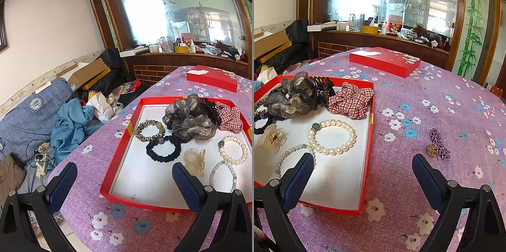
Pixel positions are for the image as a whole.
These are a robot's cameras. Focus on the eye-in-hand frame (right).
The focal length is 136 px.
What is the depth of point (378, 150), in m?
0.194
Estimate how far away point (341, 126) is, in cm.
21.9
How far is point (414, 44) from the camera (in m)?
0.701
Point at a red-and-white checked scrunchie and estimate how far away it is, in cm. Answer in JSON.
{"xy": [352, 100], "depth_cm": 23.0}
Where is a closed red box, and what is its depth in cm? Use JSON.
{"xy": [383, 60], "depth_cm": 43.9}
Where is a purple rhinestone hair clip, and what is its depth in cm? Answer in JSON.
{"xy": [439, 145], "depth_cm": 20.8}
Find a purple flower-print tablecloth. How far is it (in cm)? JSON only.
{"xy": [442, 106], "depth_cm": 31.0}
